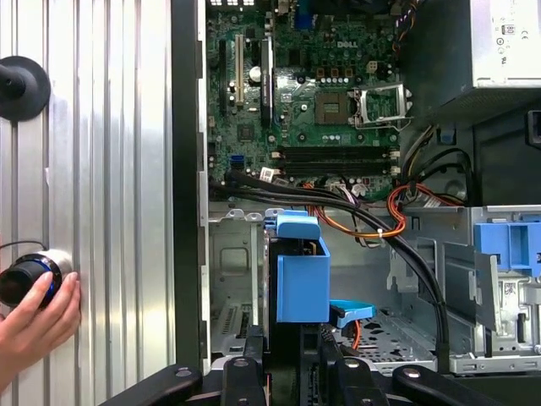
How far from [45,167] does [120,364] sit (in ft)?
0.899

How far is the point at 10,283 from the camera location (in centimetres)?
37.6

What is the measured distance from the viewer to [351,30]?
42.9 centimetres

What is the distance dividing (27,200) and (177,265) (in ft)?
0.970

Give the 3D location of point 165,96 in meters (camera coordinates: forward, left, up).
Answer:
(0.436, 0.138, 0.144)

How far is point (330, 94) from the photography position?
426 millimetres

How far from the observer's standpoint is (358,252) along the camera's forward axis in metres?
0.443

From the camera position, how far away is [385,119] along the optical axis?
413mm

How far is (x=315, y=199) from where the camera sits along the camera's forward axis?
1.169ft

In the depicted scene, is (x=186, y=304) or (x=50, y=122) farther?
(x=50, y=122)

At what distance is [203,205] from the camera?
0.889 ft

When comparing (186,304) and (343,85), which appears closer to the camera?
(186,304)

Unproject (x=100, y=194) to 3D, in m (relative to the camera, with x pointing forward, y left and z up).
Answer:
(0.432, 0.221, 0.015)

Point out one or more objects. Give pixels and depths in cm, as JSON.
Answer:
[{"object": "table", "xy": [110, 169], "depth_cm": 43.2}]

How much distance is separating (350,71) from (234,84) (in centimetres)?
14.8

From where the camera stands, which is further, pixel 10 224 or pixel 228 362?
pixel 10 224

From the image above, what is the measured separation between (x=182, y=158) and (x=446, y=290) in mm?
278

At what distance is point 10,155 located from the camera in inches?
16.80
